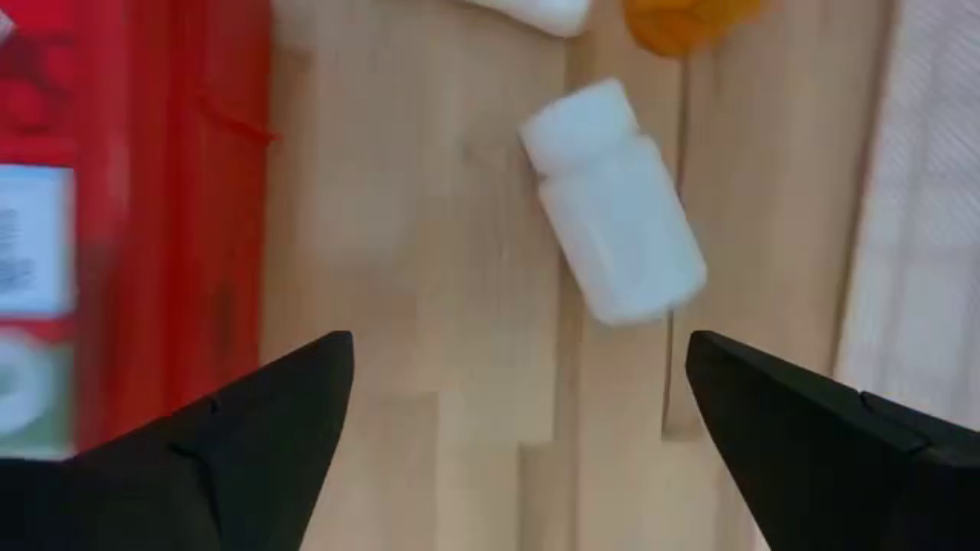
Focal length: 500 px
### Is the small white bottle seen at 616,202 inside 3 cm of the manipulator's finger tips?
No

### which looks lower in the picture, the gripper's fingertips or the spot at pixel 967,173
The gripper's fingertips

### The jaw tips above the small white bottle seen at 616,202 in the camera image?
No

